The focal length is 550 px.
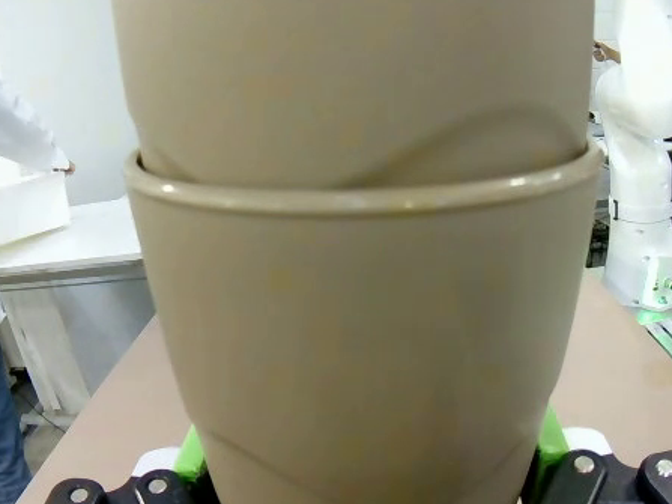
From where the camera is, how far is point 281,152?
0.187 ft

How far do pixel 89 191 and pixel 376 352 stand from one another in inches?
98.47

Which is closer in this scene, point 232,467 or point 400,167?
point 400,167

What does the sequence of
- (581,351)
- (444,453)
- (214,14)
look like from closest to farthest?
(214,14) < (444,453) < (581,351)

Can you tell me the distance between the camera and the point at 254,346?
6.7 cm

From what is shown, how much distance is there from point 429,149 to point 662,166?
894mm

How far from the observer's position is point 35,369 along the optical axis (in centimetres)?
190.5

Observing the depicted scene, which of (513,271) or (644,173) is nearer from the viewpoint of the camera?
(513,271)

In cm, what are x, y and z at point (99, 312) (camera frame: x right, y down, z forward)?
(-97.4, 25.6, 210.7)

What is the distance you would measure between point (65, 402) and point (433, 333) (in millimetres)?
2261

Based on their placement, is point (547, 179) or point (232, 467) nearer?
point (547, 179)

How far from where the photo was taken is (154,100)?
6.1 centimetres

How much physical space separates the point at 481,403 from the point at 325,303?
0.093ft

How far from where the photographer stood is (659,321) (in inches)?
30.77

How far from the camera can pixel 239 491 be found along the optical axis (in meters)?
0.086

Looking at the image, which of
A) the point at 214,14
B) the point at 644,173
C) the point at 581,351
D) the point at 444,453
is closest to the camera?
the point at 214,14

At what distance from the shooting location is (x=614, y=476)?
9.0cm

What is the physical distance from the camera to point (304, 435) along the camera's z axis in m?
0.072

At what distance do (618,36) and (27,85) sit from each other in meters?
2.025

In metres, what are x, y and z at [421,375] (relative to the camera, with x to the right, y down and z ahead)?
(0.011, 0.015, 0.067)

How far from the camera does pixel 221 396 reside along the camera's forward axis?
0.075m

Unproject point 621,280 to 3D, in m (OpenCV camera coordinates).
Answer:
(0.485, 0.052, 0.840)

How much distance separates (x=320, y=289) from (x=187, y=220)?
0.018 m
